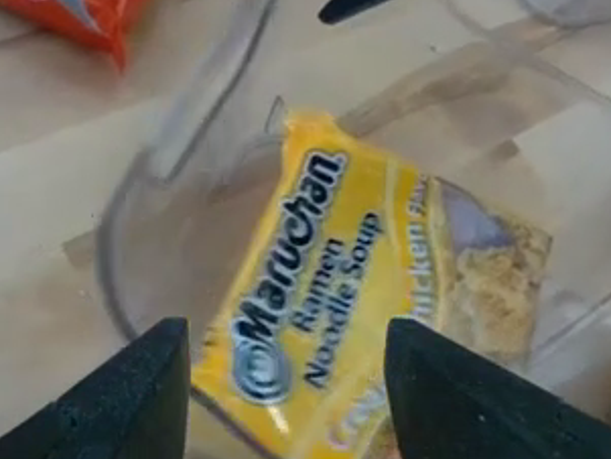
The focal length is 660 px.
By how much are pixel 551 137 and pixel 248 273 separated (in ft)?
0.68

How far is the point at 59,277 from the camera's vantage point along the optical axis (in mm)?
227

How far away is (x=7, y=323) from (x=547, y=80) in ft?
0.99

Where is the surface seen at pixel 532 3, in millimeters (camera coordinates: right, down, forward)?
(131, -132, 400)

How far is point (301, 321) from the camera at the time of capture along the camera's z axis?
217mm

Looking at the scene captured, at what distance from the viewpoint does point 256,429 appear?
19.4 cm

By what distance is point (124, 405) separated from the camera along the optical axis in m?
0.07

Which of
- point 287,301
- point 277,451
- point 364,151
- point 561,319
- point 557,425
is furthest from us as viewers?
point 561,319

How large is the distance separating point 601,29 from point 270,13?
213 mm

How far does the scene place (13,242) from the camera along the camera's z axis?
0.743 ft

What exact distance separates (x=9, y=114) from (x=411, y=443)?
0.22 m

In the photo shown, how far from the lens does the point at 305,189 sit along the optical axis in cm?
23.9

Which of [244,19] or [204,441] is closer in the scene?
[204,441]

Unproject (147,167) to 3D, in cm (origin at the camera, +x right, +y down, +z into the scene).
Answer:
(-6.4, -2.5, 26.0)

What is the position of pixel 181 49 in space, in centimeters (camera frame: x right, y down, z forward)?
(-5.7, -8.1, 29.3)

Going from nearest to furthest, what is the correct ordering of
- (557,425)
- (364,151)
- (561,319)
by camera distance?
(557,425), (364,151), (561,319)

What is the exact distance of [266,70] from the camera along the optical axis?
30.6 cm

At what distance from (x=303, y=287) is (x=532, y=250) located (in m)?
0.09

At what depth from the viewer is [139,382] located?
7.8 cm

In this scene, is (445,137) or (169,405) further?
(445,137)

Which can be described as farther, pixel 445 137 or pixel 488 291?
pixel 445 137

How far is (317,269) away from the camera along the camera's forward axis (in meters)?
0.23

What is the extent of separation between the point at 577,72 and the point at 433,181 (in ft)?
0.58
